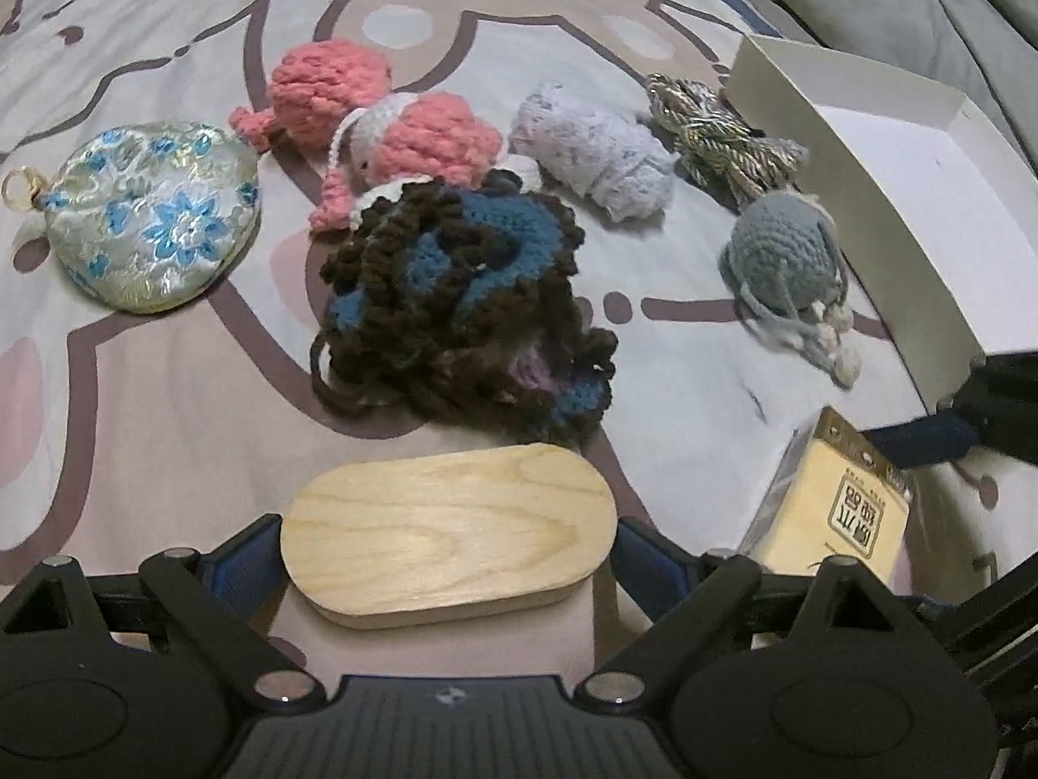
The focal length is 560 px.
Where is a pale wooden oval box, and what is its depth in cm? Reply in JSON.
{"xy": [451, 547], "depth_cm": 13.7}
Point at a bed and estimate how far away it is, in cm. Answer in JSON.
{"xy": [77, 416], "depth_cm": 16.3}
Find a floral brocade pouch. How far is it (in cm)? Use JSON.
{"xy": [152, 217], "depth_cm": 17.8}
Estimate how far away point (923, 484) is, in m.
0.180
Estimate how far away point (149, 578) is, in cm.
8.6
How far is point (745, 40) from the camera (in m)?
0.257
